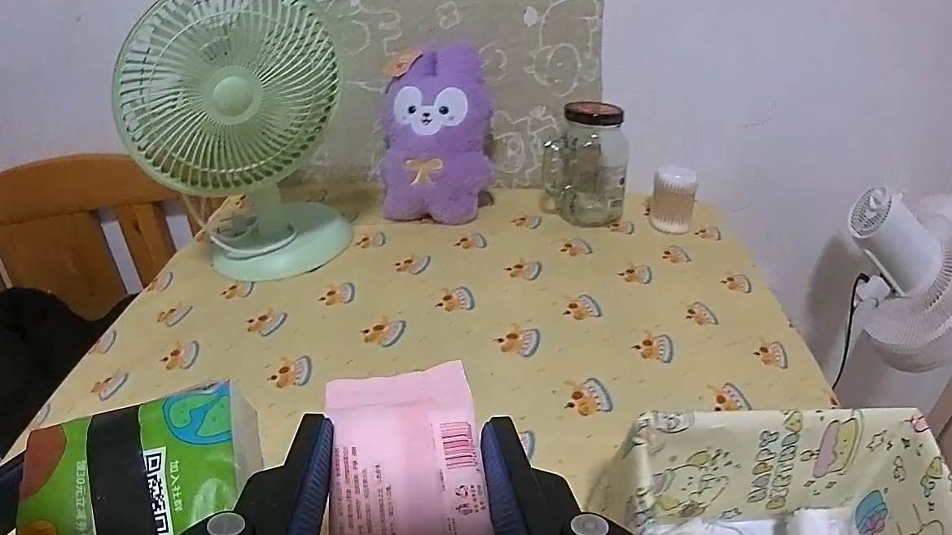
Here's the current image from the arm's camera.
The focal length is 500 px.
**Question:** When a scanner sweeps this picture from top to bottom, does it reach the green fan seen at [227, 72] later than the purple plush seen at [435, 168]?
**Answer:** no

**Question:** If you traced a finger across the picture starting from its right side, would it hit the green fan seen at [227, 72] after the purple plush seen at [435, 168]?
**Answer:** yes

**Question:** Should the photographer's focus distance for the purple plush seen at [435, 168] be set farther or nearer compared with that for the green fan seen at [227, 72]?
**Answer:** farther

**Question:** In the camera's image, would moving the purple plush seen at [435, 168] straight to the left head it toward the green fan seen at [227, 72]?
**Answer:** yes

